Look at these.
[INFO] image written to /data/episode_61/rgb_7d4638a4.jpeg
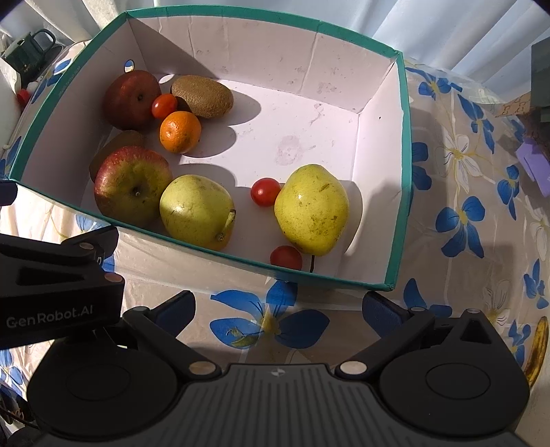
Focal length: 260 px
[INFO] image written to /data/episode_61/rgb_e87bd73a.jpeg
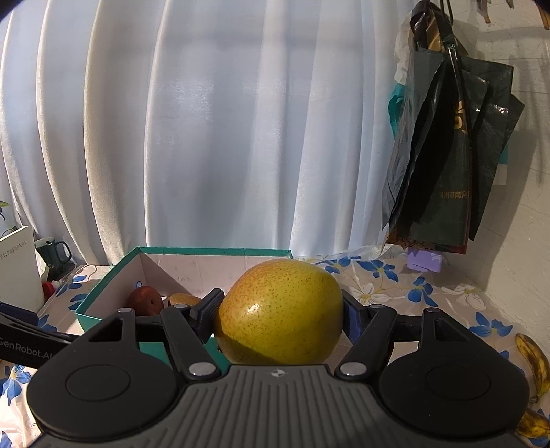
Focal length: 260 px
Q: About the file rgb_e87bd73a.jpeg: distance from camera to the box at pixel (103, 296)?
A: 30.6 cm.
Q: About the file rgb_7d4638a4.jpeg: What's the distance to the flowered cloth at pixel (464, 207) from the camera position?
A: 26.4 cm.
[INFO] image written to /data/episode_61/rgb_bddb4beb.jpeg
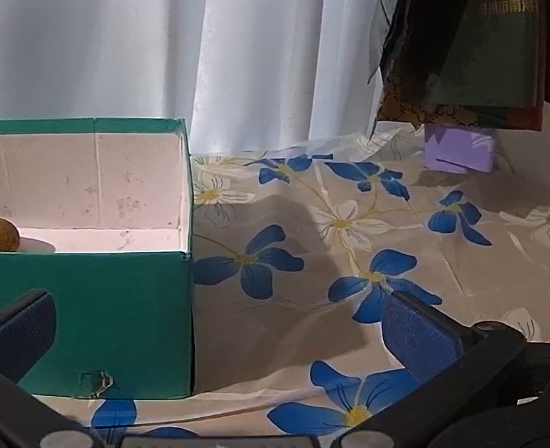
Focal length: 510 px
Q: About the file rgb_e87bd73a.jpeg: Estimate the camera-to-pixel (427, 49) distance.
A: 27.8 cm.
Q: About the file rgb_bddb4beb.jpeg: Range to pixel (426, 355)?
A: 10.9 cm.
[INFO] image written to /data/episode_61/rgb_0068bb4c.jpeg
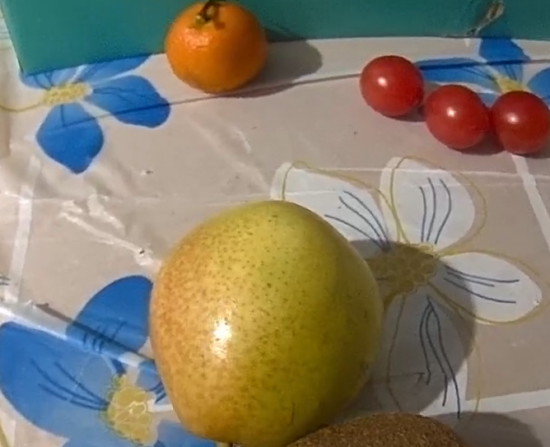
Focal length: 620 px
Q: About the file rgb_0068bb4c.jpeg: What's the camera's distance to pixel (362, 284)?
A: 15.4 cm.
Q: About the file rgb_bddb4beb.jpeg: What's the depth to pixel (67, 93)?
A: 53.3 cm.
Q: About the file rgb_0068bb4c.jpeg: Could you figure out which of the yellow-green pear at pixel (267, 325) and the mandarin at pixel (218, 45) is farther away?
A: The mandarin.
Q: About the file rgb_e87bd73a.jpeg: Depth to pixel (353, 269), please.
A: 57.6 cm.
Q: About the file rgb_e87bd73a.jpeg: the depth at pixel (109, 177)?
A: 45.5 cm.
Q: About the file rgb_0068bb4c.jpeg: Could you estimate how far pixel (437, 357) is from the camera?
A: 18.4 cm.
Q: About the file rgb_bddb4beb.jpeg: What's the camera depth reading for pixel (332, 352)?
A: 34.6 cm.
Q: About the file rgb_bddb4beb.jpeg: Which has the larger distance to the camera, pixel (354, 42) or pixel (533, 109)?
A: Pixel (354, 42).
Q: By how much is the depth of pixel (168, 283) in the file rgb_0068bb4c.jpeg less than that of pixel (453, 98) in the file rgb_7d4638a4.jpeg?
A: 15.0 cm.
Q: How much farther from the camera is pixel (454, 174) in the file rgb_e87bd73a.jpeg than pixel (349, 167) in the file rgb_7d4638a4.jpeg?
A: 6.3 cm.
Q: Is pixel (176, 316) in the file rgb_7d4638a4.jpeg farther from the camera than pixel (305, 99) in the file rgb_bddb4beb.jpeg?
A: Nope.
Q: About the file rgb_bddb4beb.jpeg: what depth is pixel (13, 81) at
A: 49.6 cm.
